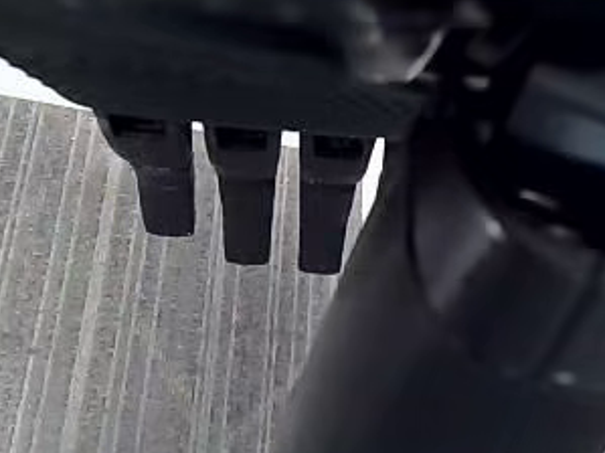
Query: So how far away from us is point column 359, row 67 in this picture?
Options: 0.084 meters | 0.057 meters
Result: 0.057 meters
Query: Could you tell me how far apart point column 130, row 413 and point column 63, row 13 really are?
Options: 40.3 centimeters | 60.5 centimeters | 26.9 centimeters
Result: 60.5 centimeters
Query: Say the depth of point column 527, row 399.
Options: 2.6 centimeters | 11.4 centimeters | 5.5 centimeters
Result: 5.5 centimeters
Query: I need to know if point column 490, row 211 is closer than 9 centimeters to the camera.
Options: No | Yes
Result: Yes
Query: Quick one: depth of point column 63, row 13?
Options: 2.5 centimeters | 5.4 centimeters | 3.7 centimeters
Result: 5.4 centimeters
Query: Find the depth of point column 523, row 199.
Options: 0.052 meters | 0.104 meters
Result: 0.052 meters
